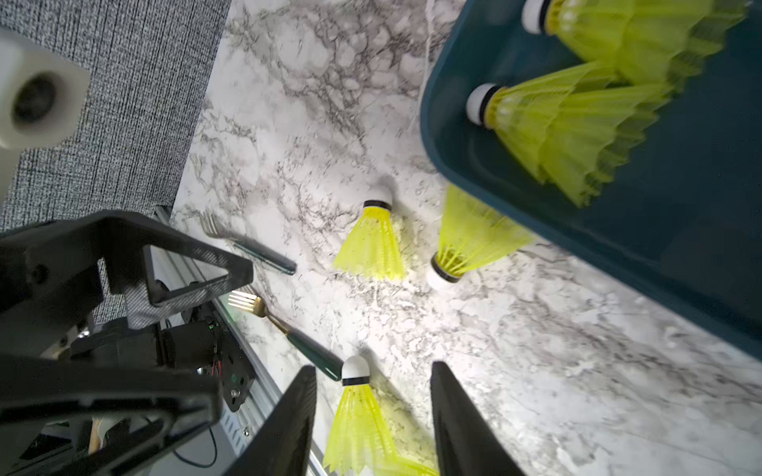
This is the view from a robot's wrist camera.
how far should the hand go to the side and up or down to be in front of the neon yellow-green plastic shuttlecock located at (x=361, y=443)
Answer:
9 mm left and 161 mm down to line up with the neon yellow-green plastic shuttlecock located at (x=361, y=443).
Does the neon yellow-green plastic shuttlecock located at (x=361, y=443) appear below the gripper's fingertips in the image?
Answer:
Yes.
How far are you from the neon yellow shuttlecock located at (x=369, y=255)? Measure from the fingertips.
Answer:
Looks like 124 mm.
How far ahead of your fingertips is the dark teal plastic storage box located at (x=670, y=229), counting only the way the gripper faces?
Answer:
Approximately 78 mm.
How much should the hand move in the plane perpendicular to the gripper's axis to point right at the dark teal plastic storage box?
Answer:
Roughly 174 mm right and 19 mm up.
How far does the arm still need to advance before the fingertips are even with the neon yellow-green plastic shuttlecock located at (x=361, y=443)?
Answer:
Close to 63 mm.
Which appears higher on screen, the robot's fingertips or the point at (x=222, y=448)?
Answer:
In the picture, the robot's fingertips appear higher than the point at (x=222, y=448).
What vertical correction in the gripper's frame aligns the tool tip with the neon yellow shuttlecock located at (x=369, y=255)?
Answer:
The gripper's vertical error to the neon yellow shuttlecock located at (x=369, y=255), expressed in its own frame, is 24 mm down.
